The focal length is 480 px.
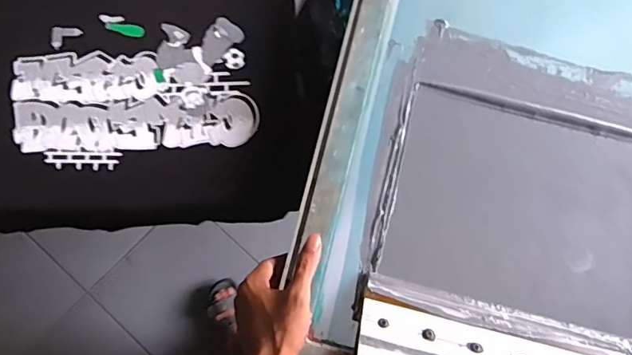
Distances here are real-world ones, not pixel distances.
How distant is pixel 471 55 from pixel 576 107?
0.456 ft

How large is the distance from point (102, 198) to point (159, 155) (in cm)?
8.9

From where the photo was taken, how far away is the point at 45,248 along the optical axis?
1.467 meters

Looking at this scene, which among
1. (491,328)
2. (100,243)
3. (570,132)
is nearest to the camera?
(491,328)

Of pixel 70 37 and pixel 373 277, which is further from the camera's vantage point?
pixel 70 37

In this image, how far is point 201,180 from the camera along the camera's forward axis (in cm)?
60.1

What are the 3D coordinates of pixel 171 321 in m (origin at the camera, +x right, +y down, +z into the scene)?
(-0.469, 0.471, 1.530)

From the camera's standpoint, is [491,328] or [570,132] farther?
[570,132]

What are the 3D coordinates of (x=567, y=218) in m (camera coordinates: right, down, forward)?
(0.292, 0.049, 0.560)

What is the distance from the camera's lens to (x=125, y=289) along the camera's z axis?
1.506 m

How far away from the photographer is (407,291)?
515 mm

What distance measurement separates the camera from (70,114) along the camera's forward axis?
594mm

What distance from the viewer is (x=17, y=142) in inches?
22.73

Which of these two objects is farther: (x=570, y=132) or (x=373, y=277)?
(x=570, y=132)

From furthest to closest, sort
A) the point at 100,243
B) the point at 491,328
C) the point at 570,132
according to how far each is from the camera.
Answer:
the point at 100,243, the point at 570,132, the point at 491,328

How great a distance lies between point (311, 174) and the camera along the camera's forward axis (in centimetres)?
53.0

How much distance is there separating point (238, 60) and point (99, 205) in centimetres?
25.2

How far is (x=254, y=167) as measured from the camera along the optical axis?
2.008 feet

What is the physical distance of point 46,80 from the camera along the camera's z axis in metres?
0.603

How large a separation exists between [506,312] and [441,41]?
1.075 feet

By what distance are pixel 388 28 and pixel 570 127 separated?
0.245m

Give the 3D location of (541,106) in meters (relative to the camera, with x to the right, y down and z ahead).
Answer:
(0.267, -0.082, 0.581)

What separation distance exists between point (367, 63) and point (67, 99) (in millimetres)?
367
